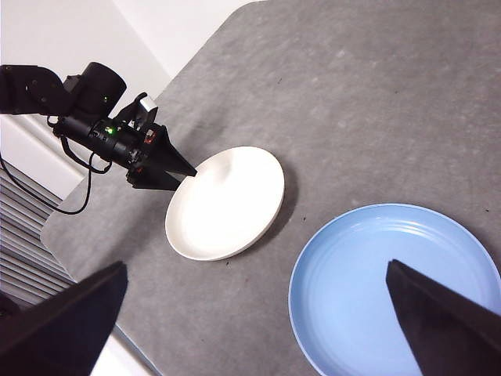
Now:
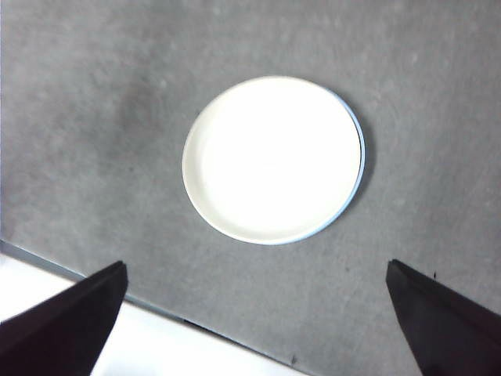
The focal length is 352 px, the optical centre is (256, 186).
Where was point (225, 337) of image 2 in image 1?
out of view
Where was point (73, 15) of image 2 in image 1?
[215, 115]
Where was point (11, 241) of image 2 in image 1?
hidden
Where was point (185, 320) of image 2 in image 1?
out of view
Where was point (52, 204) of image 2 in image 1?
[148, 279]
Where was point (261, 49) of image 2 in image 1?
[384, 169]
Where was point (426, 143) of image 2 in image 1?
out of view
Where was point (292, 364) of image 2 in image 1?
out of view
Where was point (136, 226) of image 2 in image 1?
[216, 327]
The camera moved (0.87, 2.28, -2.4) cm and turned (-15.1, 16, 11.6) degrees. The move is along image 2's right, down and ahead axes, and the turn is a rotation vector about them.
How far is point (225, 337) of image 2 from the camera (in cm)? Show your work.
In image 1: out of view, so can't triangulate
Depth ≈ 39.0 cm
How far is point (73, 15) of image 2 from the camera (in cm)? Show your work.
In image 1: (215, 115)
Lens distortion: small
Without the rotation = (215, 115) rotated by (15.1, -16, -11.6) degrees = (73, 22)
Parallax in y = 22 − 15 = 7 px, too small to triangulate
Depth ≈ 61.7 cm
